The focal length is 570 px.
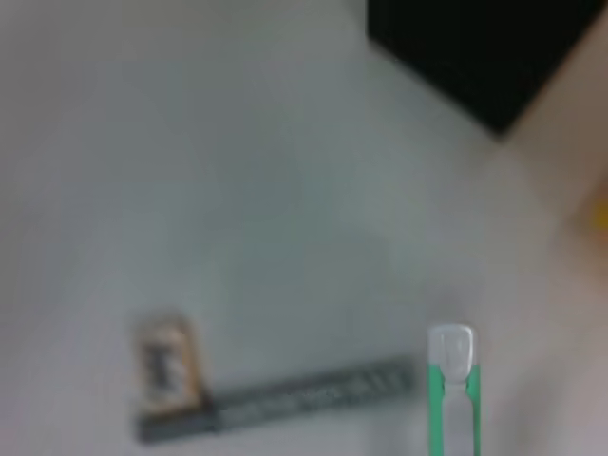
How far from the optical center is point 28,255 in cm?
25.5

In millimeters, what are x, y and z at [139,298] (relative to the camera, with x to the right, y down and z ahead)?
(-73, 30, 248)

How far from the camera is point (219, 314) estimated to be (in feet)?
0.799

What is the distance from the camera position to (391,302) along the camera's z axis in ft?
0.779

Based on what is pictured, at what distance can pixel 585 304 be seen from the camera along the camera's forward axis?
231 mm

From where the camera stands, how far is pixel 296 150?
248mm

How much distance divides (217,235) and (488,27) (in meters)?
0.133

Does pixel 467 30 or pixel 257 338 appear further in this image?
pixel 257 338

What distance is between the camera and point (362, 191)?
0.798 ft

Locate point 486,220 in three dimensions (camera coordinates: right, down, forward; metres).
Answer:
(0.072, -0.003, 0.237)

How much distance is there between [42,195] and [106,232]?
0.114ft

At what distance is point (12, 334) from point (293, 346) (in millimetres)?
122

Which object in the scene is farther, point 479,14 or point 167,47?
point 167,47

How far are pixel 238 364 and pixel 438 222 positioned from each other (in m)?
0.102

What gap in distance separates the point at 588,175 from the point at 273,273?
135 millimetres

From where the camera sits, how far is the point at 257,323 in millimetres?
241

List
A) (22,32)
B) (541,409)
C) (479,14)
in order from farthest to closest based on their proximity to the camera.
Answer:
(22,32) > (541,409) > (479,14)

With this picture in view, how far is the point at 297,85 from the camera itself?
25.0 cm

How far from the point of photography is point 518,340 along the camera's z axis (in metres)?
0.231

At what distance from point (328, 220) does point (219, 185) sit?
5.0cm

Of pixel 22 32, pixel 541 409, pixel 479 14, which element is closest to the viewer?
pixel 479 14

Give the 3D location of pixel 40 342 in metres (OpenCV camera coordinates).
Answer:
(-0.116, 0.049, 0.250)

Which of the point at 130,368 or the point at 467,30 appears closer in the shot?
the point at 467,30
